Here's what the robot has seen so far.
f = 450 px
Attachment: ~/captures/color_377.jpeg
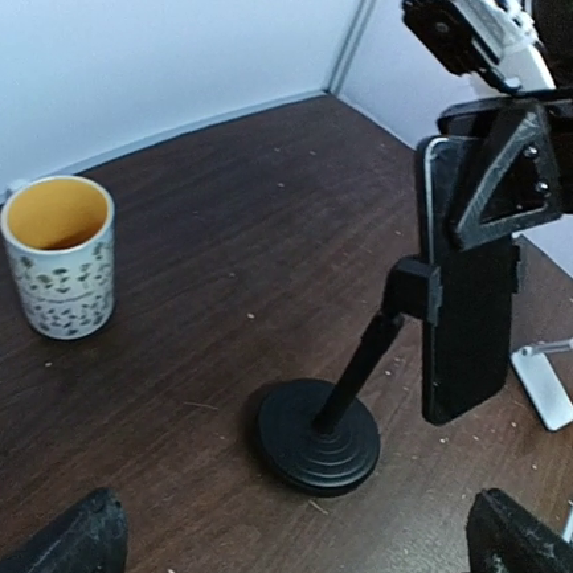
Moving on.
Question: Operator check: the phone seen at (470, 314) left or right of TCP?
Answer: right

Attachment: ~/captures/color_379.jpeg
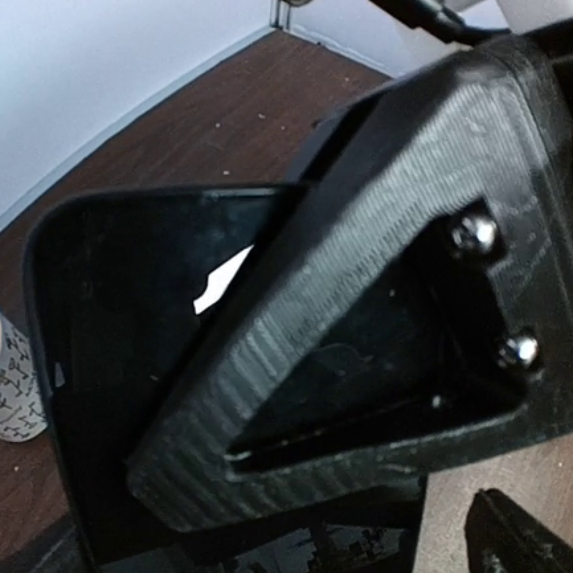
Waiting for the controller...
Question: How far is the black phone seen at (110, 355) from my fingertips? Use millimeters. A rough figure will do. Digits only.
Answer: 60

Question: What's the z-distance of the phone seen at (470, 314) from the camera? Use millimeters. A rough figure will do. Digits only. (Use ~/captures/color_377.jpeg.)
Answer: 215

